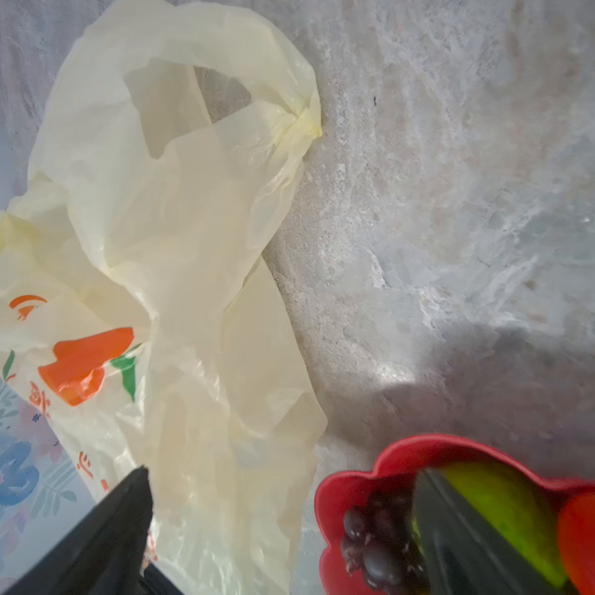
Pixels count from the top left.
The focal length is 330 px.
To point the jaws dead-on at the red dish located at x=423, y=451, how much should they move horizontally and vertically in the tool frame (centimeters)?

Shift 8.2 centimeters to the right and 7.1 centimeters down.

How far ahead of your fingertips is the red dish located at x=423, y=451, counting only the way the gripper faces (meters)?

I'd say 0.071 meters.

